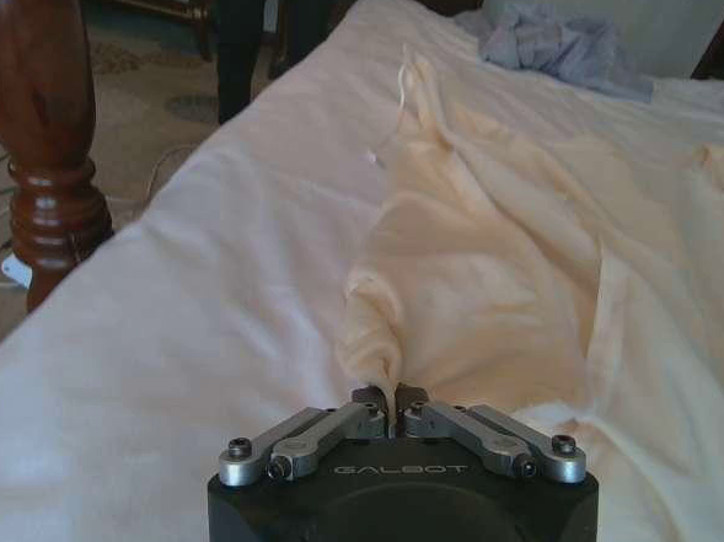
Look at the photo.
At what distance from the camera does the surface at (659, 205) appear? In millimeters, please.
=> 469
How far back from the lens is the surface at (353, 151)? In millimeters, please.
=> 446
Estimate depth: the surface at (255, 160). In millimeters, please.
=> 390
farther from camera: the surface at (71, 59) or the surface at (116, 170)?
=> surface at (116, 170)
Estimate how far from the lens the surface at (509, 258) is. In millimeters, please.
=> 306
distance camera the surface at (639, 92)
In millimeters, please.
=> 1046
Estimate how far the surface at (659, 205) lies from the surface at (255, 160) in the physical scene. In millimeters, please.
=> 383
